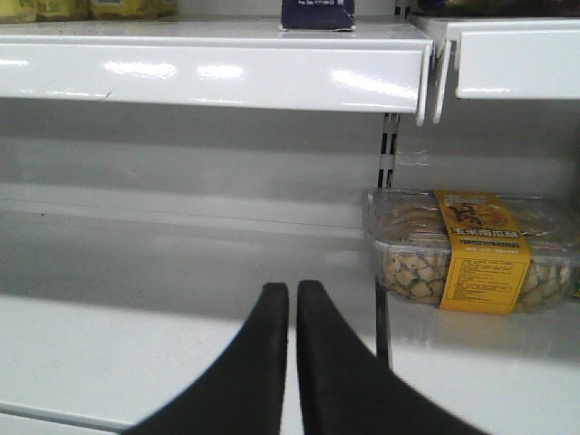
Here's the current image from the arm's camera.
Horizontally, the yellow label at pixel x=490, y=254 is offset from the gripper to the right.
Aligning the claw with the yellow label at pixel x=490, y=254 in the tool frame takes 20cm right and 13cm down.
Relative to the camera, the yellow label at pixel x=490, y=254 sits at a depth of 44cm.
